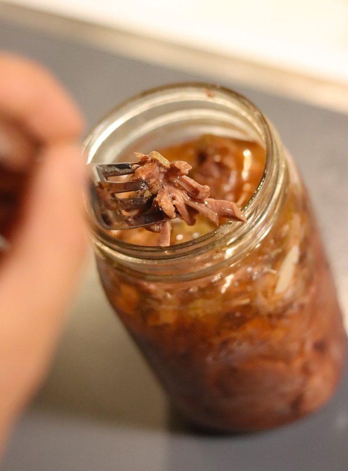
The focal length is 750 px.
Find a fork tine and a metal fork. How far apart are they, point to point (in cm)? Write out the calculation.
Fork tine: pixel (126, 186), depth ~ 28.2 cm
Metal fork: pixel (121, 204), depth ~ 28.3 cm
Gap across the image ~ 0.7 cm
Depth gap = 28.3 - 28.2 = 0.1 cm
Total distance = sqrt(gap across the image**2 + depth gap**2) = sqrt(0.7**2 + 0.1**2) = 0.7 cm
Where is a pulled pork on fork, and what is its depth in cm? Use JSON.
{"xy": [177, 195], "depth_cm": 27.4}
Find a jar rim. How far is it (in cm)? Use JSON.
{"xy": [225, 226], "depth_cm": 27.4}
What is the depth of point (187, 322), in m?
0.300
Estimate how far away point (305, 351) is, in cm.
33.7
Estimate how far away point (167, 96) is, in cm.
33.6
